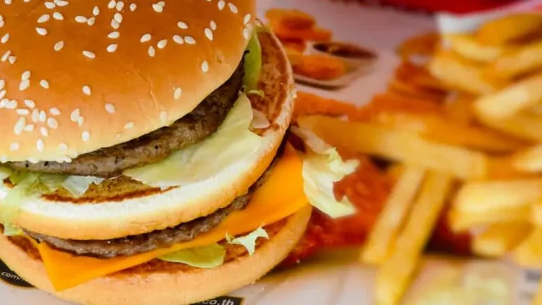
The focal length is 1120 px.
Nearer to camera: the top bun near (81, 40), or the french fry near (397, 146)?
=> The top bun
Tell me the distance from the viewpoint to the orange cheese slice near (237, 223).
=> 33.6 cm
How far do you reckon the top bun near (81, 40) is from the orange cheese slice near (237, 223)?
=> 7.5 cm
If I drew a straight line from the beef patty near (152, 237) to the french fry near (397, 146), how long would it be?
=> 8.9 cm
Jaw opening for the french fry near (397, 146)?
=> 0.9 cm
